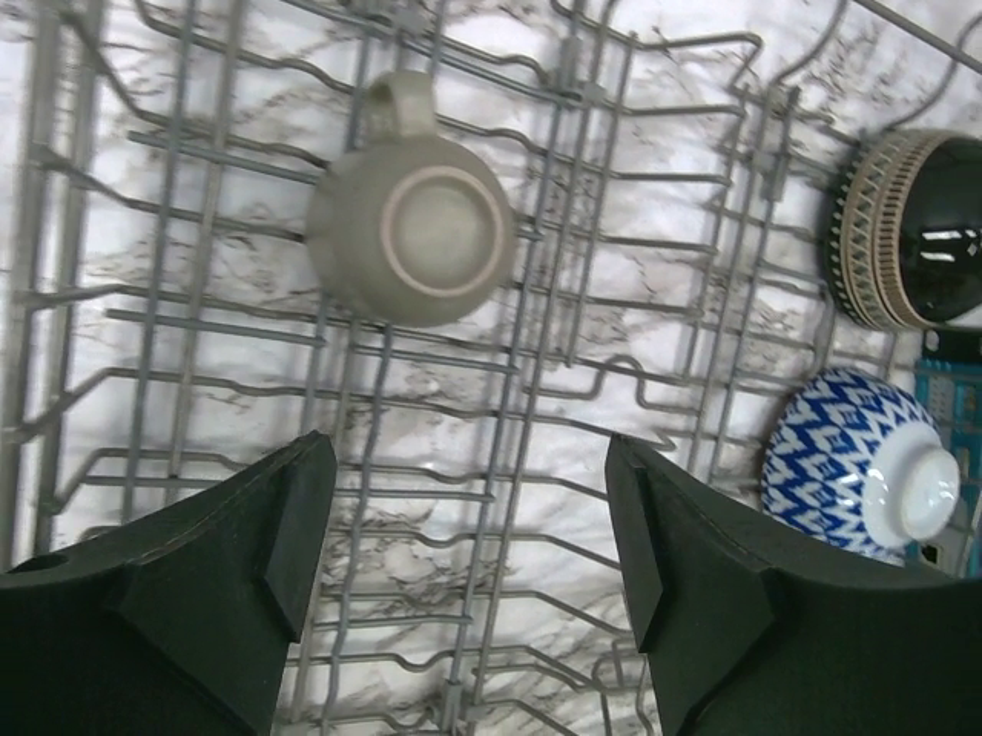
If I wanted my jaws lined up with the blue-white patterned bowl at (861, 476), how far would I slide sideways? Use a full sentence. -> The sideways correction needed to align the end effector with the blue-white patterned bowl is 7.6 inches right.
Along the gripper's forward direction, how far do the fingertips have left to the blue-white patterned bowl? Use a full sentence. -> In the gripper's forward direction, the gap from the tips to the blue-white patterned bowl measures 2.9 inches.
